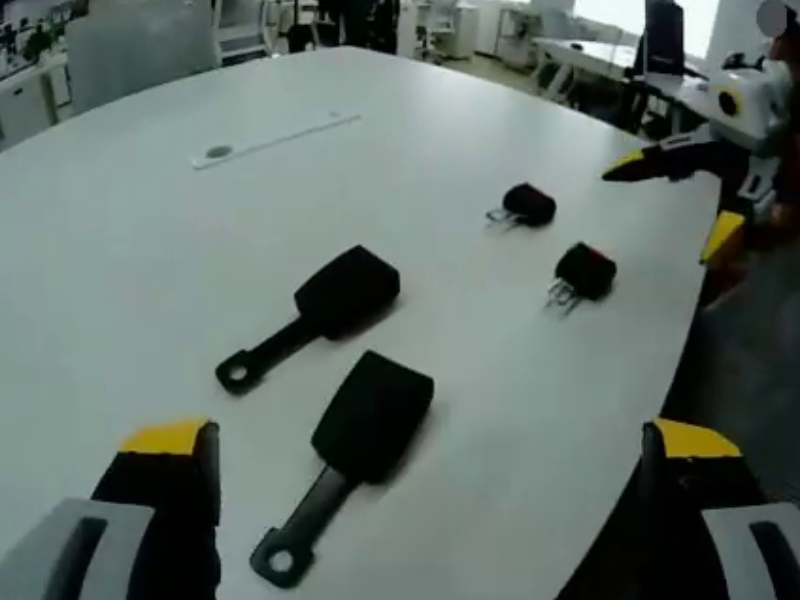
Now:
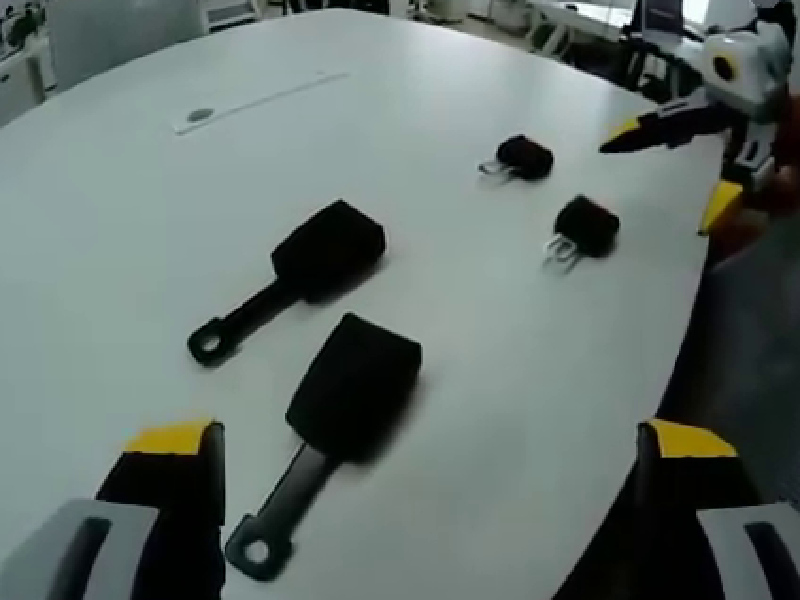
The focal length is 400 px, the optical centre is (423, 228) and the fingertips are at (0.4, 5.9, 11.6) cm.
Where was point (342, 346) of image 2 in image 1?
[362, 379]
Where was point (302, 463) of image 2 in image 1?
[324, 483]
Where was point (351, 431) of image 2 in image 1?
[369, 455]
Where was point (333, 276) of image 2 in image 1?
[352, 315]
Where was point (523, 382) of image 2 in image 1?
[525, 414]
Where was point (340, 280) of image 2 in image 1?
[359, 319]
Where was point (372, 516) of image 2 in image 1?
[388, 530]
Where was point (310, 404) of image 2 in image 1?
[332, 431]
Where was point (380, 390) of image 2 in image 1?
[396, 420]
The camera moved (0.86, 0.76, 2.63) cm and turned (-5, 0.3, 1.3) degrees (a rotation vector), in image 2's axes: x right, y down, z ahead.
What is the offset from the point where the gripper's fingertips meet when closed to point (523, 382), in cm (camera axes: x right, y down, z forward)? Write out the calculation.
Match in image 1: (525, 414)
Lens distortion: too large to triangulate
Depth by eye ~ 22.7 cm
Right of the camera ~ 6.1 cm
Down from the camera ~ 9.4 cm
Offset = (right, down, depth) - fingertips = (6.1, 9.4, 22.7) - (0.4, 5.9, 11.6) = (5.7, 3.5, 11.1) cm
Between the fingers? no
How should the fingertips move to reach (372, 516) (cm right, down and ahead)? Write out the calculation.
Match in image 1: (388, 530)
Lens distortion: too large to triangulate
Depth by eye ~ 16.1 cm
Right of the camera ~ -2.5 cm
Down from the camera ~ 14.3 cm
Offset = (right, down, depth) - fingertips = (-2.5, 14.3, 16.1) - (0.4, 5.9, 11.6) = (-2.9, 8.4, 4.5) cm
Between the fingers? no
